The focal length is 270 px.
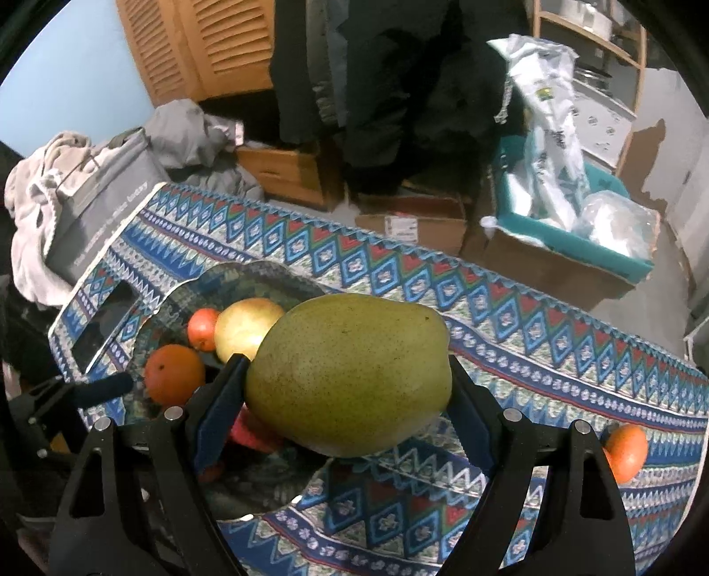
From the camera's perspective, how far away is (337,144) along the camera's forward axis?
0.540 meters

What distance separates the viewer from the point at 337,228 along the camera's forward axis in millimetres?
308

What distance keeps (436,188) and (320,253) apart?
1.671 ft

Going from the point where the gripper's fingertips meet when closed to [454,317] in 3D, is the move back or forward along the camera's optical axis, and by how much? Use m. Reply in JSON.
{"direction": "forward", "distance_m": 0.088}

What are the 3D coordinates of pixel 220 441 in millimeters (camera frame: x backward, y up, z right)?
(-75, -53, -42)

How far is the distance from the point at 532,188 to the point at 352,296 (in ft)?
1.518

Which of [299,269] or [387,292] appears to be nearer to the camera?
[387,292]

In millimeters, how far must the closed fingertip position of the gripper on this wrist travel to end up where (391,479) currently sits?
117

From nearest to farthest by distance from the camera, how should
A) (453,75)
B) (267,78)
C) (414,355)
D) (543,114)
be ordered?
(414,355) < (543,114) < (453,75) < (267,78)

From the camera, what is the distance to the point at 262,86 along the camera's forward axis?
1.757ft

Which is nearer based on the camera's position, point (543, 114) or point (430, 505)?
point (430, 505)

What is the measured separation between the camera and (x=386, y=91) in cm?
35.7

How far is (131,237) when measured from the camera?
37.4cm

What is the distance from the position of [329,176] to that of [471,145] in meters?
0.441

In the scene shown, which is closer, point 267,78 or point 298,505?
point 298,505

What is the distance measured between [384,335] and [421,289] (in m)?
0.181

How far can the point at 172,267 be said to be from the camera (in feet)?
1.104

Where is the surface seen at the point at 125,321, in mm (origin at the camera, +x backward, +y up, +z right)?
(-294, -49, -308)

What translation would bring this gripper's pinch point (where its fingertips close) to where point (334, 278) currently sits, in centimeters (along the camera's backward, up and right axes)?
(-15.7, 4.5, -1.0)

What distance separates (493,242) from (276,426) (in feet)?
1.398

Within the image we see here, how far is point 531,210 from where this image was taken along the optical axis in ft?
1.247

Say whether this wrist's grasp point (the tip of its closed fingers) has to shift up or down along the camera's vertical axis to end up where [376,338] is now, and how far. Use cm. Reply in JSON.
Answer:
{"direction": "up", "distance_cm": 2.0}

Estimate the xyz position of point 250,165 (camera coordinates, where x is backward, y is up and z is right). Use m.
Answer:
(-0.815, 0.403, -0.309)

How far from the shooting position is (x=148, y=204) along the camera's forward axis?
413 millimetres

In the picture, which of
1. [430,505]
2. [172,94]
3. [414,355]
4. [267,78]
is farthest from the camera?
[172,94]

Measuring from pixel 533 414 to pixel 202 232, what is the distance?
18.02 inches

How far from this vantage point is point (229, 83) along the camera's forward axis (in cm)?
55.8
